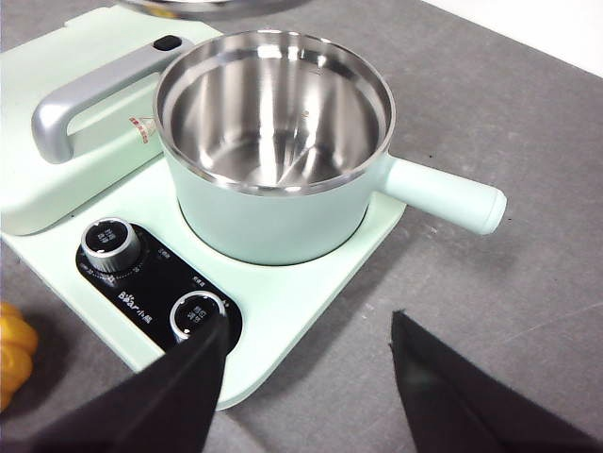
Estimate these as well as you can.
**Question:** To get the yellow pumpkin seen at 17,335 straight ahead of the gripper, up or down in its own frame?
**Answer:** Down.

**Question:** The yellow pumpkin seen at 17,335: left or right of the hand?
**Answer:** Left.

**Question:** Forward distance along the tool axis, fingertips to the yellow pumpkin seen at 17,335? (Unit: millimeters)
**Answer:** 130 mm.

